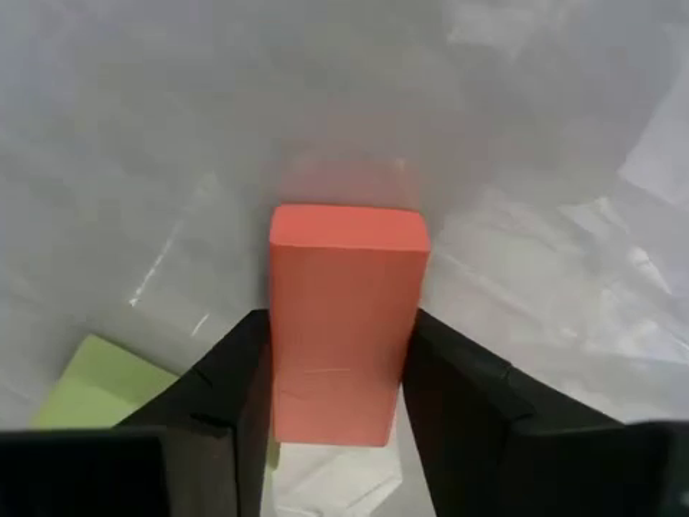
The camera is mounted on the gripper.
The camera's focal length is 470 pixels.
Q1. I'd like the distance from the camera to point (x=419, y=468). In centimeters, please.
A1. Its depth is about 15.6 centimeters.

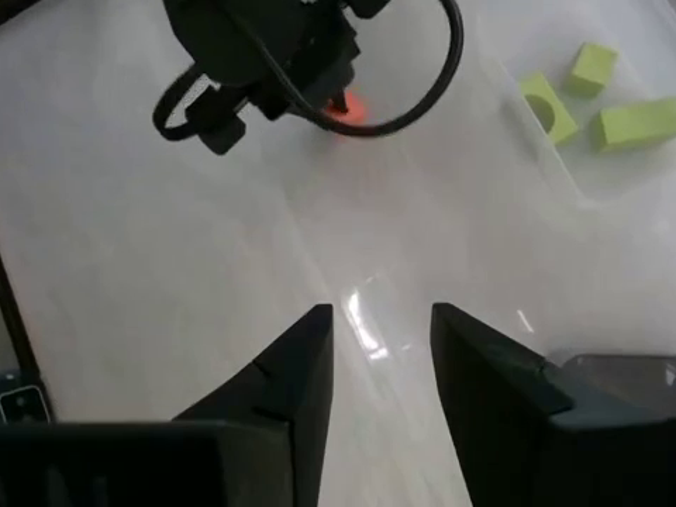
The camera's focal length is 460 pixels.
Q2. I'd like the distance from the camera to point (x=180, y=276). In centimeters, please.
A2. Its depth is about 46.6 centimeters.

